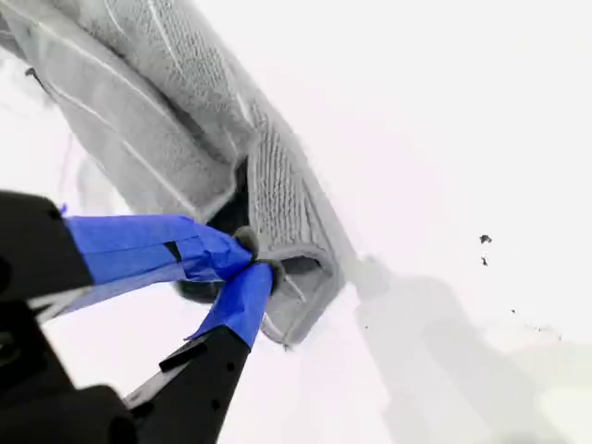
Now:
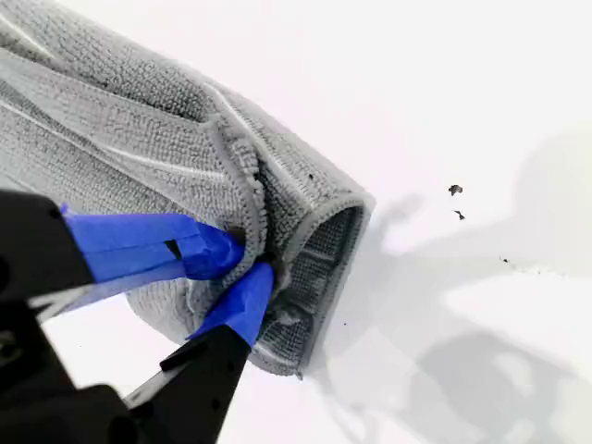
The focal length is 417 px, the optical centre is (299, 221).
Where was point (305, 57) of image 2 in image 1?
[424, 131]
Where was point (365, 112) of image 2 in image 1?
[461, 188]
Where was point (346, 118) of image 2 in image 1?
[443, 188]
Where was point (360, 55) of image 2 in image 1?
[470, 141]
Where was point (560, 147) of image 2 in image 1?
out of view
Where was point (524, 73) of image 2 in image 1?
out of view
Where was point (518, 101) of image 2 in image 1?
out of view
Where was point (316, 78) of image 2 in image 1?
[428, 149]
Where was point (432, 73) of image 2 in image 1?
[529, 172]
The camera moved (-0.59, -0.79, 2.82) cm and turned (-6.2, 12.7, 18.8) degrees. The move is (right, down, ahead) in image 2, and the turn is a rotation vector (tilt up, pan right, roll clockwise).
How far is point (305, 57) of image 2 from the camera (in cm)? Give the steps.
Same point in image 1: (424, 131)
Lens distortion: small
Corrected for the turn = (424, 131) rotated by (6.2, -12.7, -18.8) degrees = (290, 66)
Shift in x = 290 - 305 = -15 px
Pixels from centre = 290 - 299 = -9 px
Depth = (focal length · move right - pixels from centre · move ahead) / shift = (417 · (-0.59) - (-9) · 2.82) / (-15) = (-246.03 - (-25.38)) / (-15) = -220.65 / (-15) = 14.7 cm
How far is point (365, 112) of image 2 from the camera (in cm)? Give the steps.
Same point in image 1: (461, 188)
Lens distortion: small
Corrected for the turn = (461, 188) rotated by (6.2, -12.7, -18.8) degrees = (340, 111)
Shift in x = 340 - 365 = -25 px
Pixels from centre = 340 - 299 = 41 px
Depth = (focal length · move right - pixels from centre · move ahead) / shift = (417 · (-0.59) - 41 · 2.82) / (-25) = (-246.03 - 115.62) / (-25) = -361.65 / (-25) = 14.5 cm
